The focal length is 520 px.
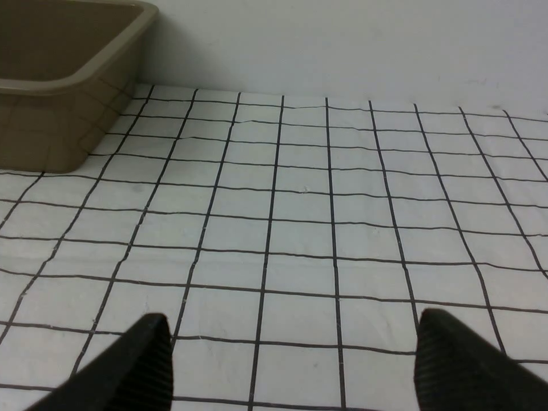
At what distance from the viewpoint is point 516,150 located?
19.30 inches

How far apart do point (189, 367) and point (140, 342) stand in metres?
0.193

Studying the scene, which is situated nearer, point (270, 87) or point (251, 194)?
point (251, 194)

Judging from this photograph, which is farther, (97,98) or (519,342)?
(97,98)

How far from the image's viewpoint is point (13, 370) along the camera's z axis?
275mm

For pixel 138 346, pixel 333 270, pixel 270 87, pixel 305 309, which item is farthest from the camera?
pixel 270 87

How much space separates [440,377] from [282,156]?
1.246 feet

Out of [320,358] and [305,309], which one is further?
[305,309]

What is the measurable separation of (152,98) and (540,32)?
402 millimetres

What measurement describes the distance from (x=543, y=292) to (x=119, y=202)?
30.9cm

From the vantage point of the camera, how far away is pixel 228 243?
0.367 metres

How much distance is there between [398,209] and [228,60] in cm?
27.0

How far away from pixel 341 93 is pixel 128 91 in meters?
0.226

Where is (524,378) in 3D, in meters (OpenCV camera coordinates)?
(0.041, 0.028, 0.084)

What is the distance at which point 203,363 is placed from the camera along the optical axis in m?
0.282

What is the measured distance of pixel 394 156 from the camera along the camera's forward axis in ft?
1.562

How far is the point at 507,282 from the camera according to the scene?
1.119 feet

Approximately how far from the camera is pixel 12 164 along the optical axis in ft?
1.409

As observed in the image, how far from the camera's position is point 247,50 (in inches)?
21.94

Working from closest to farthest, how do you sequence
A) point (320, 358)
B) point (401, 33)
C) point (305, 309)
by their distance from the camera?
point (320, 358) < point (305, 309) < point (401, 33)

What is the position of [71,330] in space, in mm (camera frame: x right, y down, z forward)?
(-116, 72, 297)

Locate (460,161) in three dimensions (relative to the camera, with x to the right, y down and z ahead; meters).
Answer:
(0.169, -0.040, 0.471)

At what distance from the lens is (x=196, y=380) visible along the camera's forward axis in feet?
0.894
